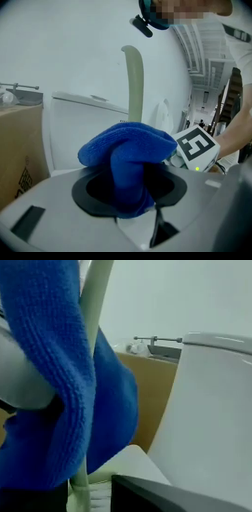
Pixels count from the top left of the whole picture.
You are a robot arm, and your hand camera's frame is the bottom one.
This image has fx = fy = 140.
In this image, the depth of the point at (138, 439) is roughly 0.488 meters.
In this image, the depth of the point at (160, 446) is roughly 0.336 meters.
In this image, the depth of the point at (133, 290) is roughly 0.900 meters.
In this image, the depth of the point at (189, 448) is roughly 0.267 meters.
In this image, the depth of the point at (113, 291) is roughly 1.170 meters.
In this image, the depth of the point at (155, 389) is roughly 0.457 meters.
